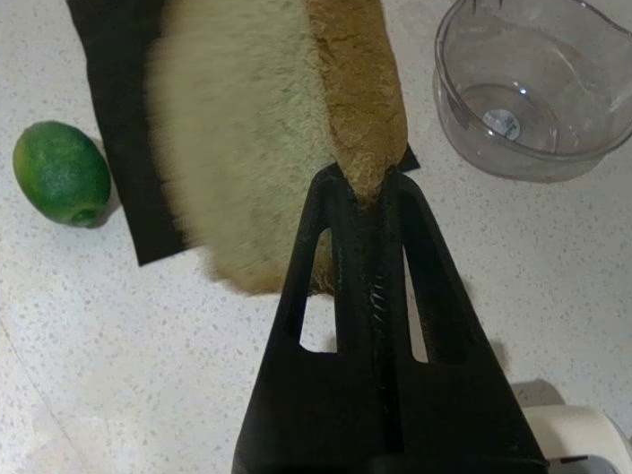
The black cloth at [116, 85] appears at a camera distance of fifty-two centimetres.
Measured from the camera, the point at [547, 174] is fifty-three centimetres away.
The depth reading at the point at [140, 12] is fifty-five centimetres.
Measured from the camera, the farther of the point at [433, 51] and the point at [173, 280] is the point at [433, 51].
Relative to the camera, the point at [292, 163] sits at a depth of fifteen centimetres.
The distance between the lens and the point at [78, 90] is fifty-one centimetres.
